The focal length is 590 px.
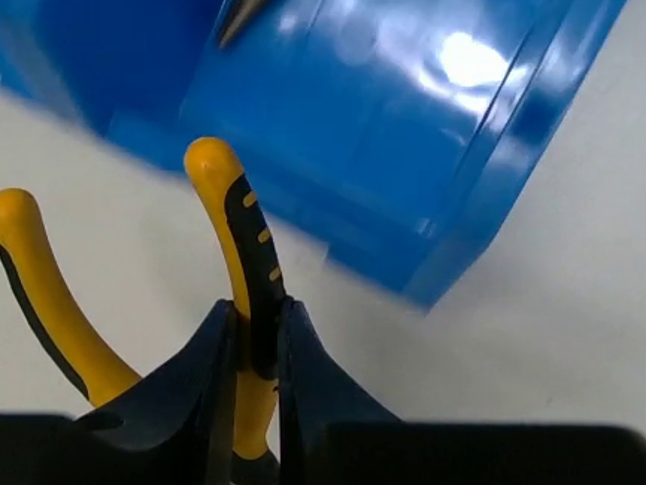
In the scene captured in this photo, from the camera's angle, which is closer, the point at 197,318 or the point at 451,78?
the point at 451,78

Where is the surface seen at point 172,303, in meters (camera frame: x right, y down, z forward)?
(-0.075, 0.030, 0.286)

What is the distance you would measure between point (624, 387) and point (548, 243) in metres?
0.068

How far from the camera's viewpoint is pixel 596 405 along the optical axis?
254mm

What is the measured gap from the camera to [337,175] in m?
0.257

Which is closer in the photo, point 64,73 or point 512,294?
point 64,73

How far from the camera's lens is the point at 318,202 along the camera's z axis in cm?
23.2

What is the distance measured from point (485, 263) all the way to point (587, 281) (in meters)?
0.041

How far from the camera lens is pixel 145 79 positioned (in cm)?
22.1

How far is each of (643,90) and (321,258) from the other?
146 mm

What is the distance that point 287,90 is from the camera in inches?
10.11

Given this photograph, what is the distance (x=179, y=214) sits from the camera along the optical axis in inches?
10.97

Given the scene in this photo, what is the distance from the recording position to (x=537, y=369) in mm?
257

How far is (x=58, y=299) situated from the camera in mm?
128

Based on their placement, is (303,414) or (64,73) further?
(64,73)

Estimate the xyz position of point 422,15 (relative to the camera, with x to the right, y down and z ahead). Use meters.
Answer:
(0.041, -0.093, 0.242)

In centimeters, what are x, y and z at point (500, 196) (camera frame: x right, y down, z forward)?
(5.2, -1.3, 17.4)

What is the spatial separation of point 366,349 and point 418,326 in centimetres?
2.6

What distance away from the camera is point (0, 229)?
122mm

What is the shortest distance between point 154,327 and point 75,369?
6.35 inches

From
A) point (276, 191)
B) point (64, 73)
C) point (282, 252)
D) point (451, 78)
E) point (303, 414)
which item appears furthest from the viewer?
point (282, 252)

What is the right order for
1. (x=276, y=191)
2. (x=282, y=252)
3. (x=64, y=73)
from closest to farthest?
1. (x=64, y=73)
2. (x=276, y=191)
3. (x=282, y=252)

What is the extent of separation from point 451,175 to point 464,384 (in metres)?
0.093
